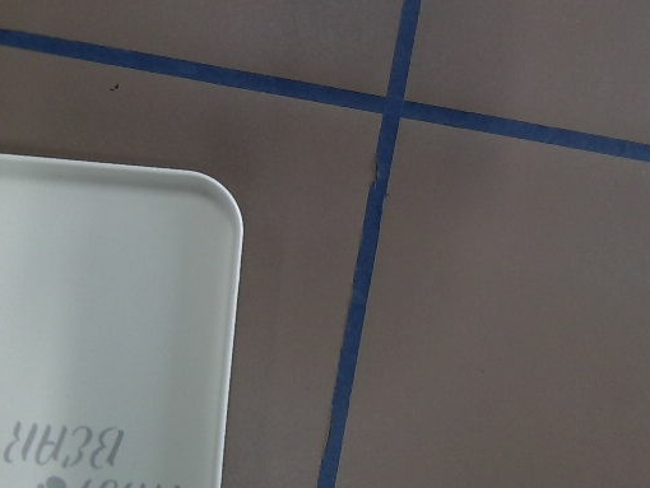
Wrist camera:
The z-distance from the camera to the point at 404,143 is 346 mm.
The straight-line distance between the point at 404,143 and the point at 553,273 is 117 mm.
The distance from the point at 412,96 to the point at 572,14 is 108 mm.
